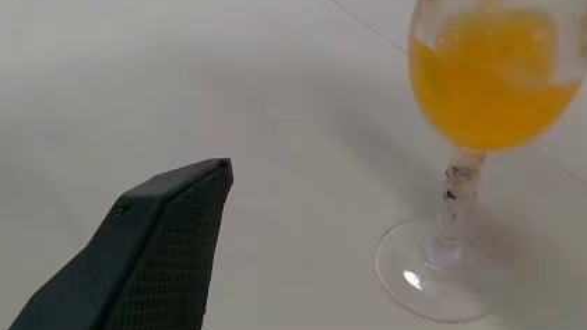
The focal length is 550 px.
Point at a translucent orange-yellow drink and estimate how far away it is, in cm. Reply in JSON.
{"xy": [485, 90], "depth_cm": 18.0}
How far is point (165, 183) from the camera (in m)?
0.08
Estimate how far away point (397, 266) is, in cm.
26.7
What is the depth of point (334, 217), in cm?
29.1
